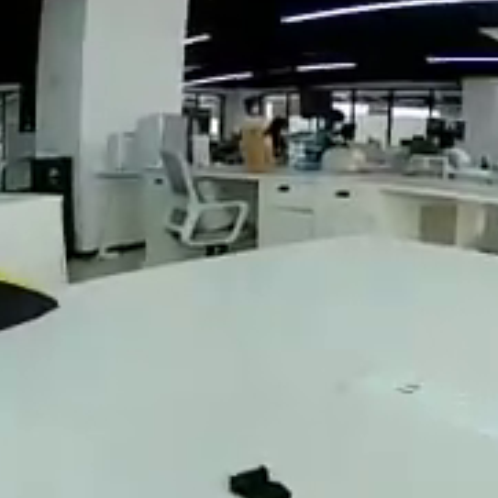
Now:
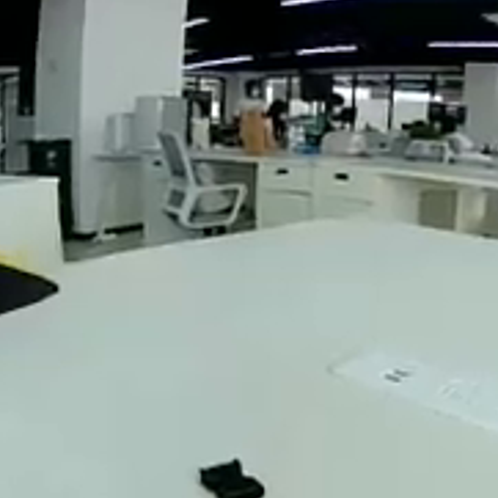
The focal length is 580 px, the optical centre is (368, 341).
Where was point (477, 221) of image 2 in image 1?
[477, 236]
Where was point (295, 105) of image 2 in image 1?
[295, 122]
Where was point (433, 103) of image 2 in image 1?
[431, 118]
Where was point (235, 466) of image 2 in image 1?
[261, 472]
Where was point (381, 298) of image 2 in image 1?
[386, 314]
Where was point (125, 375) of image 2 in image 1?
[142, 389]
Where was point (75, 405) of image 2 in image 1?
[95, 419]
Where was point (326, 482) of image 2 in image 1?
[341, 489]
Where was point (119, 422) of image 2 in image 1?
[139, 434]
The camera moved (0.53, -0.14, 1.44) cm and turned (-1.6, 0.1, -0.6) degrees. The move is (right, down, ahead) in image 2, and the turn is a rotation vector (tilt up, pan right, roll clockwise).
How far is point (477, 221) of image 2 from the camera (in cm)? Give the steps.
In image 1: (477, 236)
Lens distortion: small
With the camera's turn undone = (477, 236) rotated by (1.6, -0.1, 0.6) degrees = (478, 220)
Parallax in x = 478 − 477 = 1 px, too small to triangulate
Depth by eye ≈ 299.2 cm
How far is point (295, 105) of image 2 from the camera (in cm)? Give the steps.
In image 1: (295, 122)
Lens distortion: too large to triangulate
Depth by eye ≈ 468.5 cm
